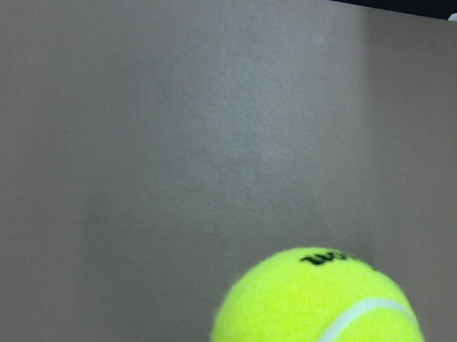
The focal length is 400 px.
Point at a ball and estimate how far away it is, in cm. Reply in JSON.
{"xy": [311, 313], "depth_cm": 11.4}
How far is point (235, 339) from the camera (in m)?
0.12
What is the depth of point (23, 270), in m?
0.18
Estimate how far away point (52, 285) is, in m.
0.18
